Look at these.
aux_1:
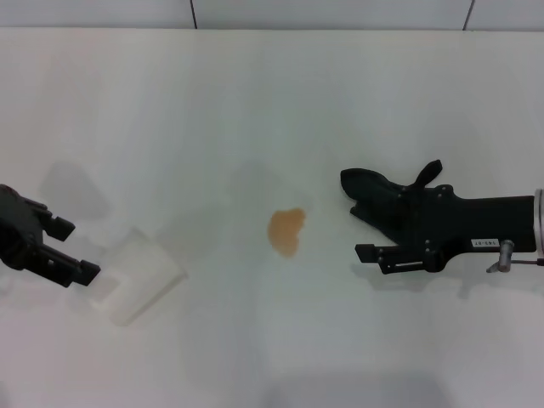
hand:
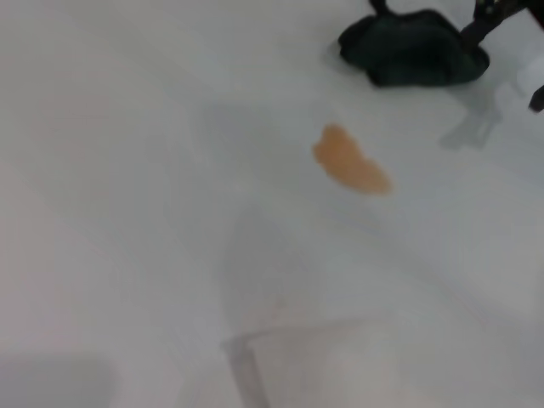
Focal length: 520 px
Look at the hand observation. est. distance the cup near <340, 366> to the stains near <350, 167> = 14.2 cm
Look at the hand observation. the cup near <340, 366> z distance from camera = 29.9 cm
